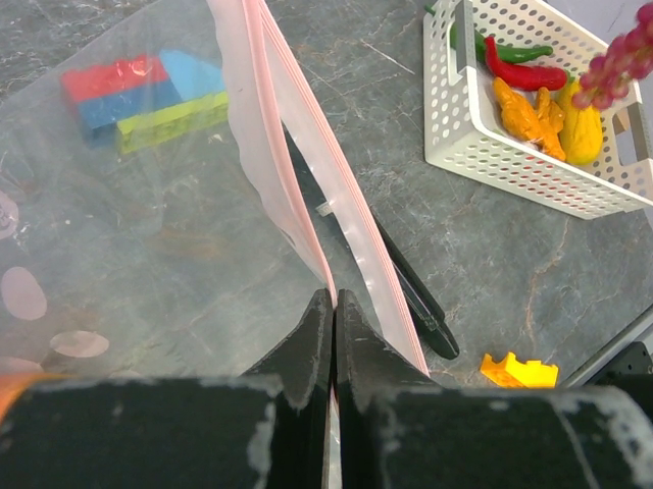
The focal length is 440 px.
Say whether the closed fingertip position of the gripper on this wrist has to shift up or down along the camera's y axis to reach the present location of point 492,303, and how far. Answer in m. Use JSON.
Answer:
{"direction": "down", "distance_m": 0.040}

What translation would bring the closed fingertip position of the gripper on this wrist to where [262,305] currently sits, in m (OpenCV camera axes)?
(-0.050, 0.026, 0.182)

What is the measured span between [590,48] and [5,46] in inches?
23.26

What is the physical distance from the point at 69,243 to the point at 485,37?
49.4 centimetres

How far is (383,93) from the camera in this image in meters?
0.444

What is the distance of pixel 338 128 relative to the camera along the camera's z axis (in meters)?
0.405

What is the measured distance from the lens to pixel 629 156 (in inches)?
20.42

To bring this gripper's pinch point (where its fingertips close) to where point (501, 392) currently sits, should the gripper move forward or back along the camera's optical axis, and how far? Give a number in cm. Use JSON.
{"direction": "back", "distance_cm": 11.6}

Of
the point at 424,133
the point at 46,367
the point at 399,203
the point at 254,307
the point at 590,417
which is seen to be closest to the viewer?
the point at 590,417

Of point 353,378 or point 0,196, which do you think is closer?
point 353,378

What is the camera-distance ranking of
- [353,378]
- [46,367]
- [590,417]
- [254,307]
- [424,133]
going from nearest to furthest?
[590,417] < [353,378] < [46,367] < [254,307] < [424,133]

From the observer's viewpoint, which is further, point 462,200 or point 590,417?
point 462,200

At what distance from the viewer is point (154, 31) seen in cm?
34.3

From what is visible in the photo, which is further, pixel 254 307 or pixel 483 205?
pixel 483 205

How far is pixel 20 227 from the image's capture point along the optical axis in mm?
275

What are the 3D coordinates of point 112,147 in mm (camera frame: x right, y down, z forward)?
(-148, -68, 310)

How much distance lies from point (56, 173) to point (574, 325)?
51.8 centimetres

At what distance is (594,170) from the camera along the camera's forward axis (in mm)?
555

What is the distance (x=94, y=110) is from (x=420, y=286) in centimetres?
27.0

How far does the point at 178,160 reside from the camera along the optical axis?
0.331m

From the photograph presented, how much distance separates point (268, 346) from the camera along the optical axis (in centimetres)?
32.5

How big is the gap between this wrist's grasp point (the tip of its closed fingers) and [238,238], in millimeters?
200

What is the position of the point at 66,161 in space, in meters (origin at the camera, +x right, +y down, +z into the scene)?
(-0.171, -0.055, 0.296)

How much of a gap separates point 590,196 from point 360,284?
0.974 ft

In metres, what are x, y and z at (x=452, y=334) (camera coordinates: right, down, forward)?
(0.117, 0.084, 0.405)

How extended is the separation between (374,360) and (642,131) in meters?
0.586

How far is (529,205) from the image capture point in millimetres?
505
